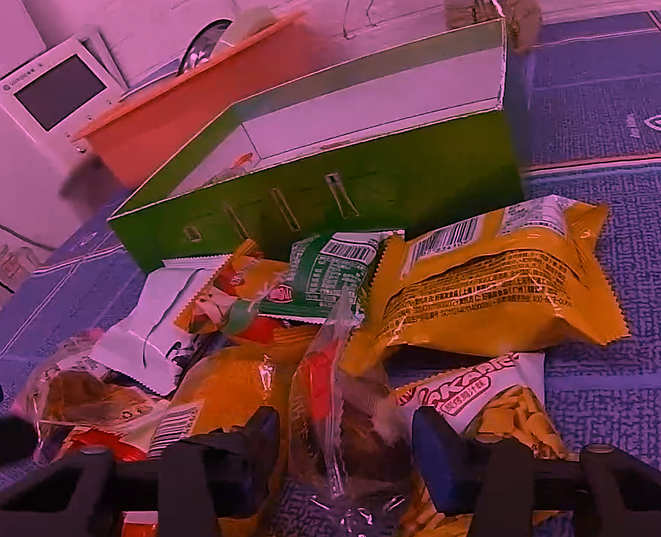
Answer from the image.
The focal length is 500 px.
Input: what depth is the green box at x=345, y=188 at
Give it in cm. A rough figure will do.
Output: approximately 26 cm
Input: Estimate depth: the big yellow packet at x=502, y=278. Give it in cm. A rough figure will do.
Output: approximately 17 cm
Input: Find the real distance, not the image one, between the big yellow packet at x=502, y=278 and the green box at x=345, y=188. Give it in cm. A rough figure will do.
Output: approximately 12 cm
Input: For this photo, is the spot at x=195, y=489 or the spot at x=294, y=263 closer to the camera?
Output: the spot at x=195, y=489
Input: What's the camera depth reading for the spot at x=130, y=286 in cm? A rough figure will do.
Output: approximately 41 cm
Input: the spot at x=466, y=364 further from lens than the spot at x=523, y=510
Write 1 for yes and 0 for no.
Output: 1
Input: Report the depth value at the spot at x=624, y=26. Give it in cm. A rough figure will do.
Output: approximately 46 cm
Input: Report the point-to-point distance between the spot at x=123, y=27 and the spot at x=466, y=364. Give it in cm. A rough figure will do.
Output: approximately 87 cm
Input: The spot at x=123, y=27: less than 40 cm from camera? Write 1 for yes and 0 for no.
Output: 0
